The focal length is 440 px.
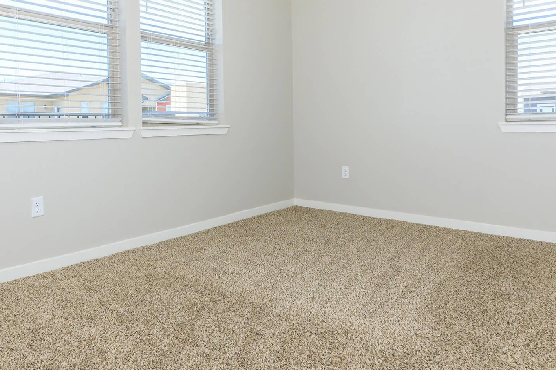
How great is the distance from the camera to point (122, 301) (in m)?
2.04

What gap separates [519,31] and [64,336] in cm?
338

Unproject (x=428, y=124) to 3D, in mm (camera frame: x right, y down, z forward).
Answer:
(1175, -497, 3608)

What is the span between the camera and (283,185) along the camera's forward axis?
4.29 m

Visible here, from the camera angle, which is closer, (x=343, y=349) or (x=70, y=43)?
(x=343, y=349)

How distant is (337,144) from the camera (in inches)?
161

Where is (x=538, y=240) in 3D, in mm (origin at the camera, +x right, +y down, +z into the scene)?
(1747, 358, 3275)

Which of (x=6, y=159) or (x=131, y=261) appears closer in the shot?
(x=6, y=159)

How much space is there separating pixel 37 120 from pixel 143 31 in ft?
3.23

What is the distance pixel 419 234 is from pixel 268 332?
191cm

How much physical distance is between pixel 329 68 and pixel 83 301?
291 cm

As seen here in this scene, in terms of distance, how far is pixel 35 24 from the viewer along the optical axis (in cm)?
230

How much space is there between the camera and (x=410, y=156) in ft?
12.2

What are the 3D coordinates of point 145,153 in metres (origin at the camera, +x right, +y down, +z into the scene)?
(-0.91, -0.22, 2.93)

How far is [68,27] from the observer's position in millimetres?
2452

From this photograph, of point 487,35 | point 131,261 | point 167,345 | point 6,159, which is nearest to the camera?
point 167,345

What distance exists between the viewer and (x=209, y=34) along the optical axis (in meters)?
3.46

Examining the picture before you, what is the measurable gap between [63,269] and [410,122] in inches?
109

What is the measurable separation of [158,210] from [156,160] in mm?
350

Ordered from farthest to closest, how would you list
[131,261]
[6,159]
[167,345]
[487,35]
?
[487,35] → [131,261] → [6,159] → [167,345]

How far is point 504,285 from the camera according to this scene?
239 cm

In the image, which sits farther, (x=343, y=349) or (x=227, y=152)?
(x=227, y=152)

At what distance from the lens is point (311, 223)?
3.68 m
